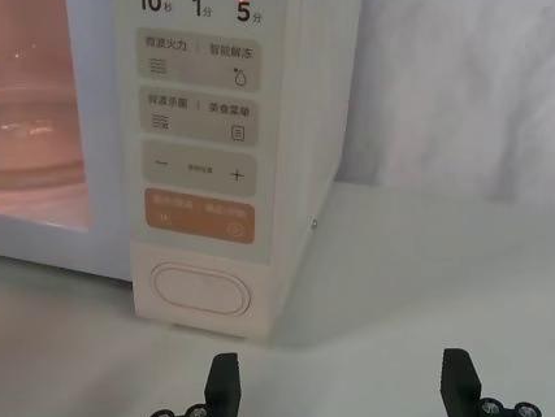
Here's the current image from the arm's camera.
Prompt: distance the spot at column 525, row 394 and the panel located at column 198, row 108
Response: 23.9 cm

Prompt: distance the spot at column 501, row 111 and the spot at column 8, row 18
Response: 53.6 cm

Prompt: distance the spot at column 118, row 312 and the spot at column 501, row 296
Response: 26.5 cm

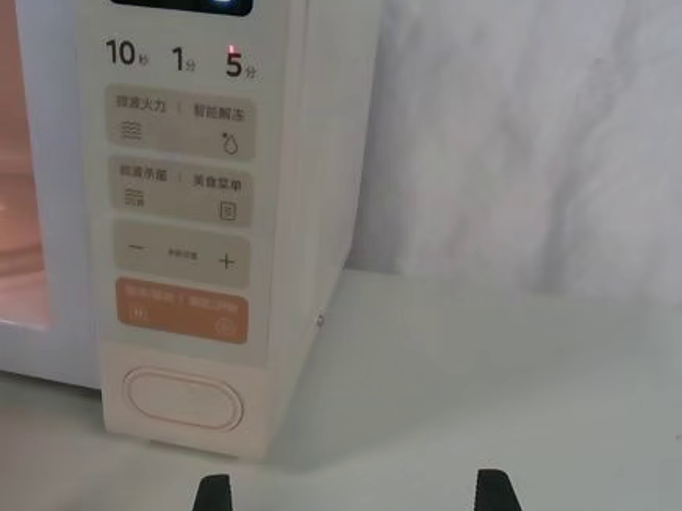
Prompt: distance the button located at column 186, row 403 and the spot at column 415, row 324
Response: 21.7 cm

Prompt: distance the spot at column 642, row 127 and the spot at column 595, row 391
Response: 26.8 cm

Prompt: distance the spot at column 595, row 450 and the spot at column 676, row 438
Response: 5.8 cm

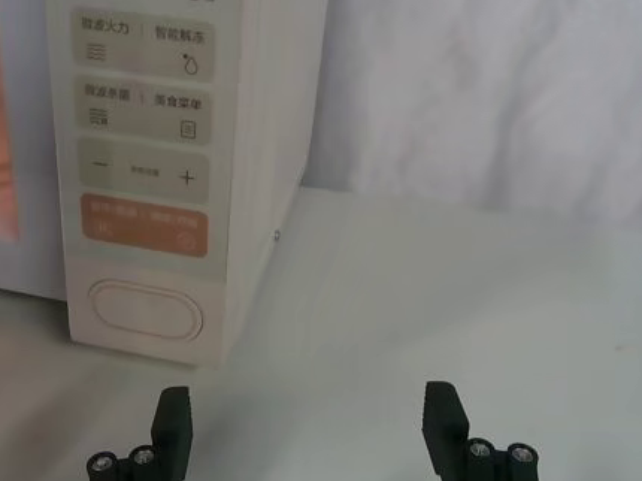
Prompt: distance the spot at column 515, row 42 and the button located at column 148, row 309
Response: 42.7 cm

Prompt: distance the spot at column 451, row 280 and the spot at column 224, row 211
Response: 22.2 cm

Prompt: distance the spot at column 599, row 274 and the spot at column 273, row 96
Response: 30.0 cm

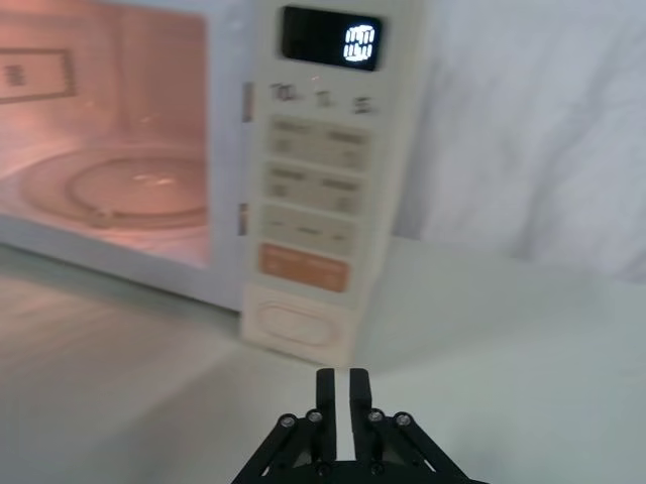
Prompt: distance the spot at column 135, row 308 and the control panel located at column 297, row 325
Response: 15.5 cm

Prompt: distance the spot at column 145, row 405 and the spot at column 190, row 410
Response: 2.9 cm

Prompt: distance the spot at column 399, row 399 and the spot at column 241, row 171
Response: 19.4 cm

